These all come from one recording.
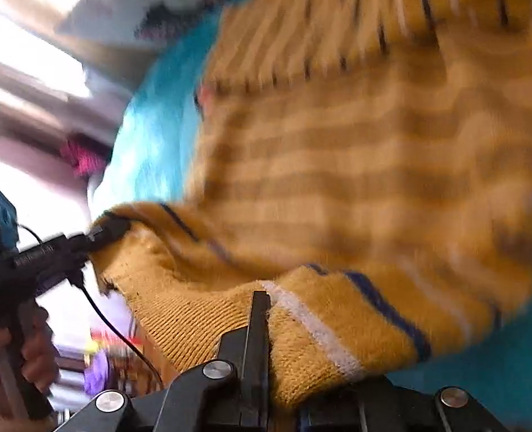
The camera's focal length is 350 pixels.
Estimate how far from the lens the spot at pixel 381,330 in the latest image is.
0.087 meters

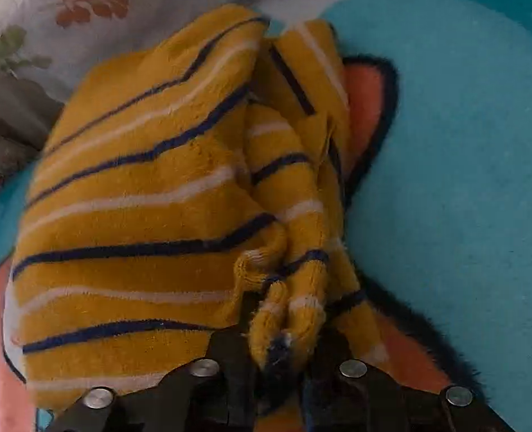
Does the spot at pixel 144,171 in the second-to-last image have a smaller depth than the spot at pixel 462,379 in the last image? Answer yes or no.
no

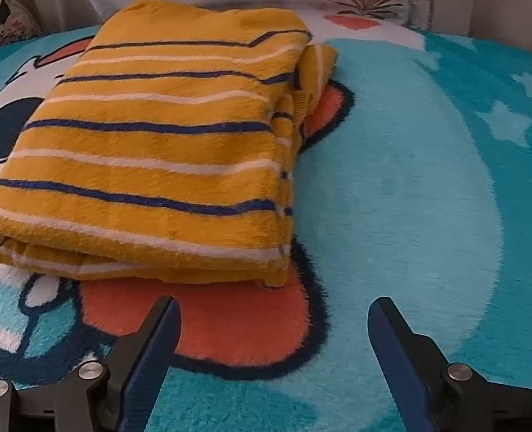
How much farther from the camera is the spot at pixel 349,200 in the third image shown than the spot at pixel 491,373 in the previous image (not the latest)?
0.113 meters

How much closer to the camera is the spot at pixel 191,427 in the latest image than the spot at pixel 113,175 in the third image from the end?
0.576 meters

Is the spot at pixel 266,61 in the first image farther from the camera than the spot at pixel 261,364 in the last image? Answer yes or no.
yes

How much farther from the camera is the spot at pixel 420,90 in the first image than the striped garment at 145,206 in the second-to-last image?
0.058 meters

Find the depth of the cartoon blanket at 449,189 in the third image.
0.212 meters

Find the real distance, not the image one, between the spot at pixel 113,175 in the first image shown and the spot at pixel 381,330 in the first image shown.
0.747 meters

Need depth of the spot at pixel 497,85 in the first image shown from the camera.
0.140 meters

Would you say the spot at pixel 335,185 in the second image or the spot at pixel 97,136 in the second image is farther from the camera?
the spot at pixel 97,136 in the second image

